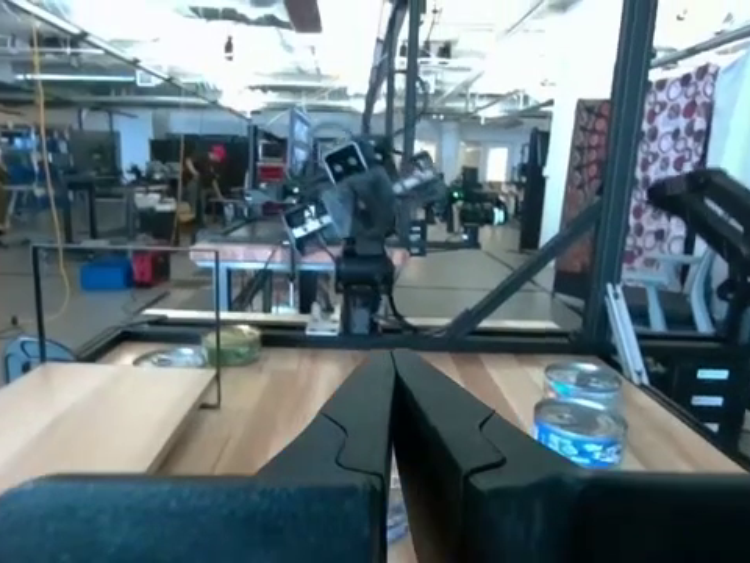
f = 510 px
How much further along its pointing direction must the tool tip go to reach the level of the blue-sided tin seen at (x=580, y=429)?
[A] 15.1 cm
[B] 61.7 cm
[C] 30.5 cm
C
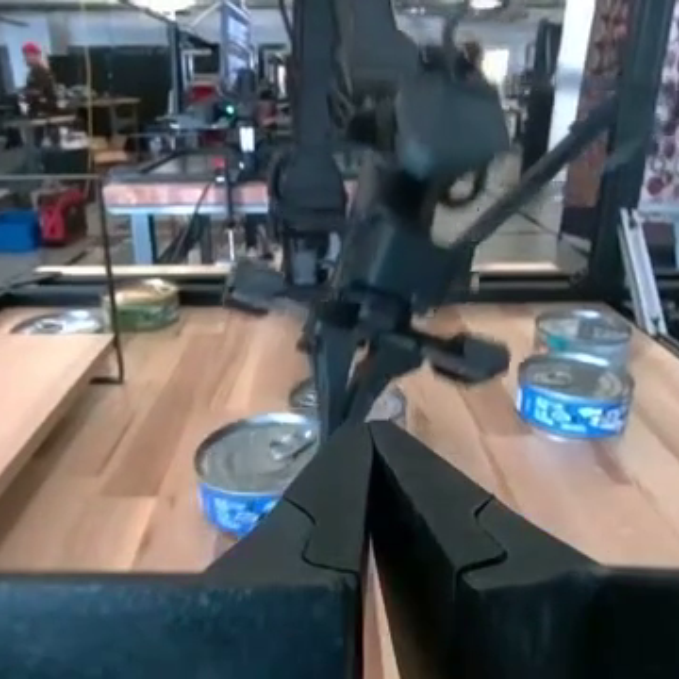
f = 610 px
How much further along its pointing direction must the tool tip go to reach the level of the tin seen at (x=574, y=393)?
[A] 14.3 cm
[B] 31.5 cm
B
